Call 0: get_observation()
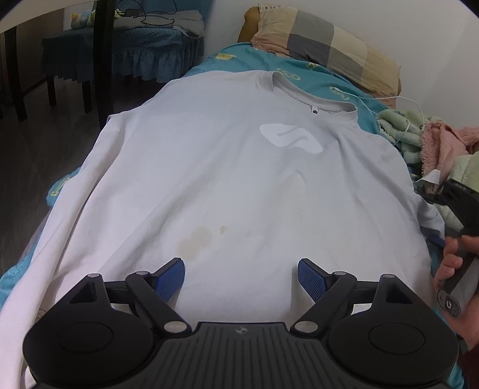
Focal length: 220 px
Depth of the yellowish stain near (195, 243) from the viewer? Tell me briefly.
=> 17.2 centimetres or so.
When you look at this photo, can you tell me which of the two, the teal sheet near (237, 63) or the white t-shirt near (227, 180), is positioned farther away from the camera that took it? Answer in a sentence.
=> The more distant is the teal sheet.
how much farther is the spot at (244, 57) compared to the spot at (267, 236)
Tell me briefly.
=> Looks like 37.1 centimetres.
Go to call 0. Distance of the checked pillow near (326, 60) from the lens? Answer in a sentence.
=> That's 68.5 centimetres.
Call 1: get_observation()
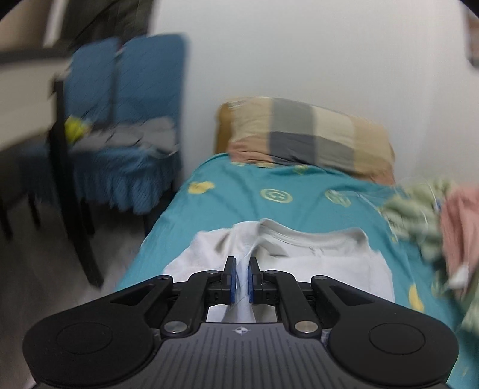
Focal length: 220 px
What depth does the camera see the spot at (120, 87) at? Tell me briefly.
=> Estimated at 88.5 centimetres.
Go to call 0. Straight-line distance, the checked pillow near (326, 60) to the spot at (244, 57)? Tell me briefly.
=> Close to 36.3 centimetres.
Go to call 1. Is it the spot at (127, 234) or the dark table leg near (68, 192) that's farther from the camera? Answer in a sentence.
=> It's the spot at (127, 234).
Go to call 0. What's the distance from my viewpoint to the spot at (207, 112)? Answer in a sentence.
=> The depth is 29.5 centimetres.
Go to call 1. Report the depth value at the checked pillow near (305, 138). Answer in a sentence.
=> It's about 74.4 centimetres away.
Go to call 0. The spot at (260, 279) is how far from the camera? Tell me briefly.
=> About 17.2 centimetres from the camera.
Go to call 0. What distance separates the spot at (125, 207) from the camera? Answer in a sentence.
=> It's about 16.8 centimetres away.
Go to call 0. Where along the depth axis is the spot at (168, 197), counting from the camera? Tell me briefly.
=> 18.3 centimetres from the camera.
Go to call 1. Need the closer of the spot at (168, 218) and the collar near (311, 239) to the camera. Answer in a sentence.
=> The collar near (311, 239) sits closer.
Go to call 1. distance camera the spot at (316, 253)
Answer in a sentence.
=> The camera is 34.9 centimetres from the spot at (316, 253).
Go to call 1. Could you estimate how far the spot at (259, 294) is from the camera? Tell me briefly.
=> Maybe 9.8 centimetres.
